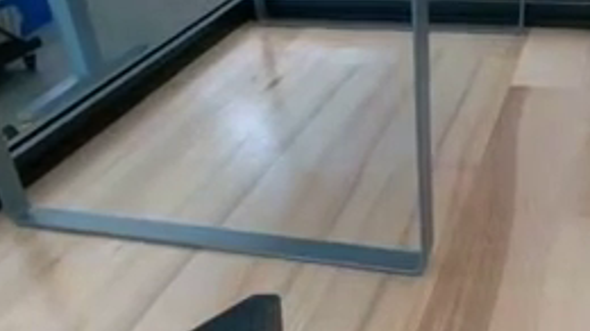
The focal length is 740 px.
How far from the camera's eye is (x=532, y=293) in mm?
296

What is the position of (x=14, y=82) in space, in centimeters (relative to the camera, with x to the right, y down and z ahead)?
(-109.1, -32.2, 310.8)

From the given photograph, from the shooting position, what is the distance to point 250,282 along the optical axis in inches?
13.13

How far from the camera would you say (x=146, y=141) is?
0.476 metres

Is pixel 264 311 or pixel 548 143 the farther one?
pixel 548 143

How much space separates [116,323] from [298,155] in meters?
0.155

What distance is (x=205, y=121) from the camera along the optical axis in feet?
1.618

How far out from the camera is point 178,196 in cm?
41.0

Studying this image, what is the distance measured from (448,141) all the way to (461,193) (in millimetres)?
60

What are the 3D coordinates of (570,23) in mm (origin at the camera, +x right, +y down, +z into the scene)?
(216, -112, 559)

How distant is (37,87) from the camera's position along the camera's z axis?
3.032 metres

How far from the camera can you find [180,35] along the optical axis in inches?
23.33

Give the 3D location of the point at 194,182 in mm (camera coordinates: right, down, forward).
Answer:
(-55, 10, 423)

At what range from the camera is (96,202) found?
0.417 meters

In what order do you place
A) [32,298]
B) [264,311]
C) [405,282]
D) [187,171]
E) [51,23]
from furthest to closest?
[51,23] > [187,171] > [32,298] > [405,282] > [264,311]

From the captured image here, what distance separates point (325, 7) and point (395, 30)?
0.238ft

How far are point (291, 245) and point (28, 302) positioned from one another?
4.70 inches

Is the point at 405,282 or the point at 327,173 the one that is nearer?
the point at 405,282

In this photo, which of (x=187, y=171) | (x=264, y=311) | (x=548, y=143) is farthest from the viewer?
(x=187, y=171)

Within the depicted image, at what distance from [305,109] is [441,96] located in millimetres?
90

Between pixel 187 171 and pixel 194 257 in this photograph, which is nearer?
pixel 194 257

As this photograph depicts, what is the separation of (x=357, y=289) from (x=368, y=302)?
0.011 meters

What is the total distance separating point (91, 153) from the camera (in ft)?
1.550
